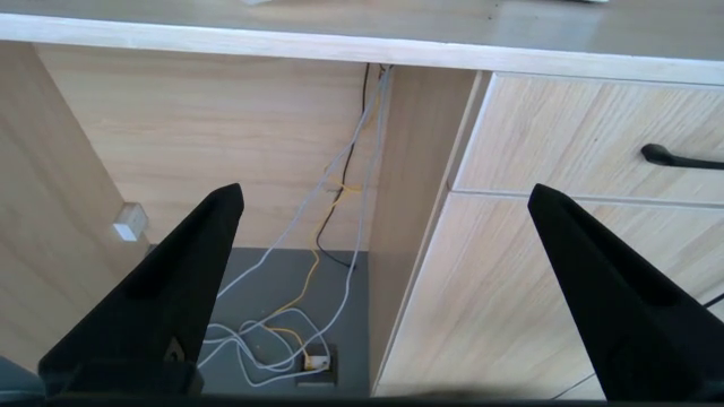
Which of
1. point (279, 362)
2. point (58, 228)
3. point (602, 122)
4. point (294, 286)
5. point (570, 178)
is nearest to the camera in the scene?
point (602, 122)

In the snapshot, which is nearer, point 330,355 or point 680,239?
point 680,239

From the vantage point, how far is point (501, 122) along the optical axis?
11.95 inches

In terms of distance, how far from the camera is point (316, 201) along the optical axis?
43.64 inches

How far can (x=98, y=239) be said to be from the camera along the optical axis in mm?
1001

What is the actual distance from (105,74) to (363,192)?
655mm

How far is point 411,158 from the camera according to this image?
21.93 inches

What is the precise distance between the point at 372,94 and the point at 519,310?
1.700 feet

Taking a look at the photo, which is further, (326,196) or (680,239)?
(326,196)

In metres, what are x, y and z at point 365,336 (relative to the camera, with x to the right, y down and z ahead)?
(0.005, 0.355, 1.120)

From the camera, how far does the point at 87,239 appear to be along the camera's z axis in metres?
0.96

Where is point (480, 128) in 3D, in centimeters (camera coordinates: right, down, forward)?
(9.3, -6.8, 30.7)

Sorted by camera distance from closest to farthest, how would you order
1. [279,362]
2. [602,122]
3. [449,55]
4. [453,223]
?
[449,55]
[602,122]
[453,223]
[279,362]

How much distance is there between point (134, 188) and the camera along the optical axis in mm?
1080

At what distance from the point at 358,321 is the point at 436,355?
47.6 centimetres

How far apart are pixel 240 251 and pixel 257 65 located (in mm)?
664

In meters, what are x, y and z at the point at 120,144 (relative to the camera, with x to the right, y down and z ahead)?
(-0.613, -0.177, 0.966)

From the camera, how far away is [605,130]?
31.1 centimetres

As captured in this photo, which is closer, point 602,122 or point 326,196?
point 602,122

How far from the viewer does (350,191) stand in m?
1.07

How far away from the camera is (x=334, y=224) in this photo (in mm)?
1176

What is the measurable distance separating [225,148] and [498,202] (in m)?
0.78

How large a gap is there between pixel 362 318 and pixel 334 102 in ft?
2.08
